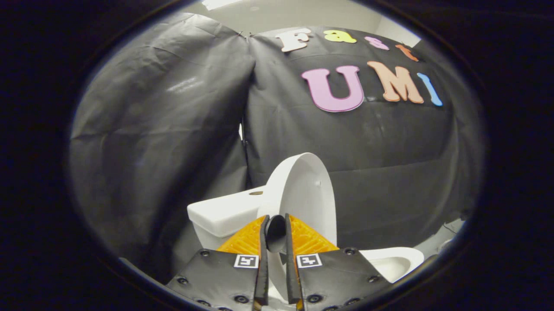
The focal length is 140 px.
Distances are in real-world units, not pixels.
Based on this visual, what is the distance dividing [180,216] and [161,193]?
0.12 m

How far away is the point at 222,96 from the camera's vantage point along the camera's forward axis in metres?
0.50

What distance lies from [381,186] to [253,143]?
672 millimetres

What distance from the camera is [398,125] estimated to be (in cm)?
48.9

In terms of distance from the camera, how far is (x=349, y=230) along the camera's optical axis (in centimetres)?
57.8

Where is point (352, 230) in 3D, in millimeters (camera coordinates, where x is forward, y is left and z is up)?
(573, -367, -403)

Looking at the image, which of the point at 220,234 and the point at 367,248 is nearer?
the point at 220,234

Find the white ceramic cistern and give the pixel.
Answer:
[220, 214]

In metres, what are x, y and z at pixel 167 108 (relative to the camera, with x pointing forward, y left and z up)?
(0.326, 0.372, 0.200)

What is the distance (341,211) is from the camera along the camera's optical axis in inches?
23.37

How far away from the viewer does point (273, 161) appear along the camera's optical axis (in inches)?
26.22

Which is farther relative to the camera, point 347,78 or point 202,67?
point 347,78

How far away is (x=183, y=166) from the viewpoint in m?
0.38

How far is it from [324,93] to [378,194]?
622 mm

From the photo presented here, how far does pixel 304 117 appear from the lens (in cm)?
63.7

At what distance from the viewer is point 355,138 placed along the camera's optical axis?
580 millimetres

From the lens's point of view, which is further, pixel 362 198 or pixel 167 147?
pixel 362 198

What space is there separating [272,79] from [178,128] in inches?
22.71
